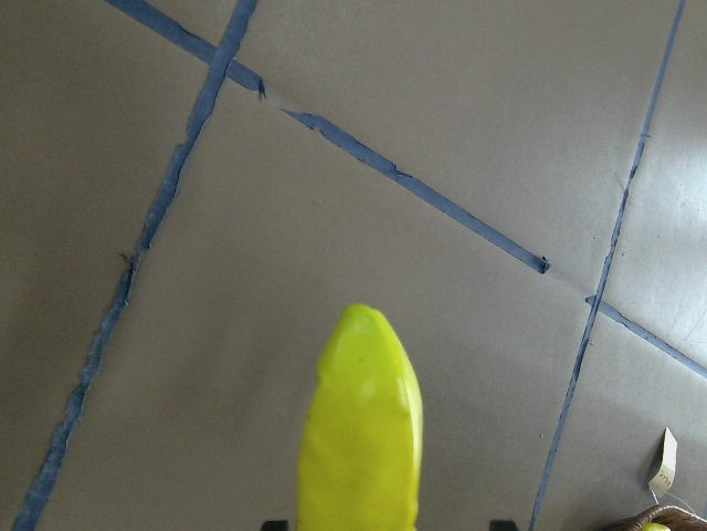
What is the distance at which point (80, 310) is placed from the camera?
0.23 metres

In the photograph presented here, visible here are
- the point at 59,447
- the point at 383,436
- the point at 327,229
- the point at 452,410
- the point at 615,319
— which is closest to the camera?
the point at 383,436

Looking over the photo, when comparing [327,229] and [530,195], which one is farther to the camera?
[530,195]

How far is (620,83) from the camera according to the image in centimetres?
47.4

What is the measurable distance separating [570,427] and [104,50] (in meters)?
0.47

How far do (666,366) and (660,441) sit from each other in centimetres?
8.8

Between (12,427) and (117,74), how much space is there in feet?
0.54

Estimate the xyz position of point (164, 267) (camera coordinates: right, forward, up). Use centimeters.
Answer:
(-9.4, 25.5, 0.1)

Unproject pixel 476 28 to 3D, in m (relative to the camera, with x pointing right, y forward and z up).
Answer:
(0.087, 0.363, 0.170)

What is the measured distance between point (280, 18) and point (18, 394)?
225 millimetres

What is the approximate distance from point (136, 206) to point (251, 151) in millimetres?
66

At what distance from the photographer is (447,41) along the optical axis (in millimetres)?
349

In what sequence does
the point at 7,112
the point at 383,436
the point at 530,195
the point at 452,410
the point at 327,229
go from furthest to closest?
the point at 530,195 → the point at 452,410 → the point at 327,229 → the point at 7,112 → the point at 383,436

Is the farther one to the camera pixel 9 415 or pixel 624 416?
pixel 624 416

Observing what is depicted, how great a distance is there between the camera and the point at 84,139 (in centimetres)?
23.0

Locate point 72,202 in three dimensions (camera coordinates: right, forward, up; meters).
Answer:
(-0.126, 0.230, 0.029)

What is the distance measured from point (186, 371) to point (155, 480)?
0.06 m

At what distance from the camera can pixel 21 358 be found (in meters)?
0.22

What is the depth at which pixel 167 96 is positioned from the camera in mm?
249

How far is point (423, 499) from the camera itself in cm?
37.3

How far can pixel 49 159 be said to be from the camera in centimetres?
22.3

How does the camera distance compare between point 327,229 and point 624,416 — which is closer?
point 327,229

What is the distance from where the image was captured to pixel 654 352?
558mm
